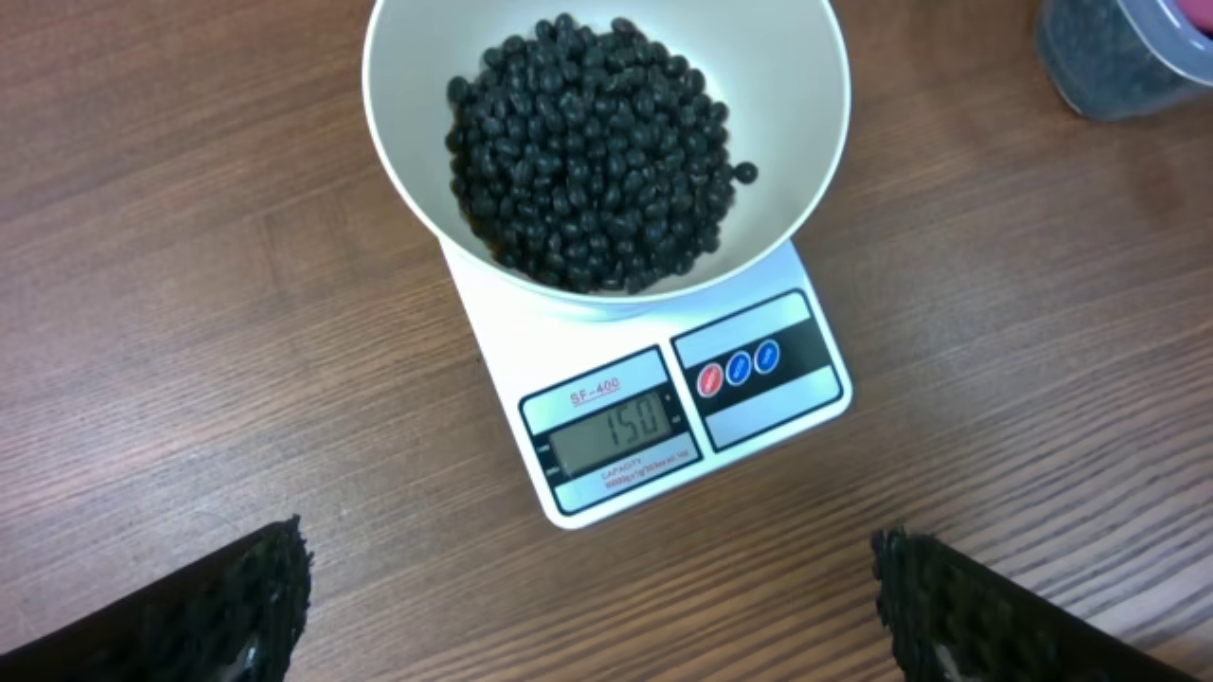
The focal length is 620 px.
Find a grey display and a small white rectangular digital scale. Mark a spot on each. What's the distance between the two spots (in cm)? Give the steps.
Grey display: pixel (626, 427), depth: about 27.2 cm
Small white rectangular digital scale: pixel (647, 396), depth: about 27.4 cm
Gap in the image plane: about 1.6 cm
Depth gap = 27.4 - 27.2 = 0.2 cm
Straight-line distance = sqrt(gap in the image plane^2 + depth gap^2) = sqrt(1.6^2 + 0.2^2) = 1.6 cm
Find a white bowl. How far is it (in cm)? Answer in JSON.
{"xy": [764, 46], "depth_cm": 25.1}
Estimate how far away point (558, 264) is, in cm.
24.5
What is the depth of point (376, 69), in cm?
20.6
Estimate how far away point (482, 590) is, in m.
0.273
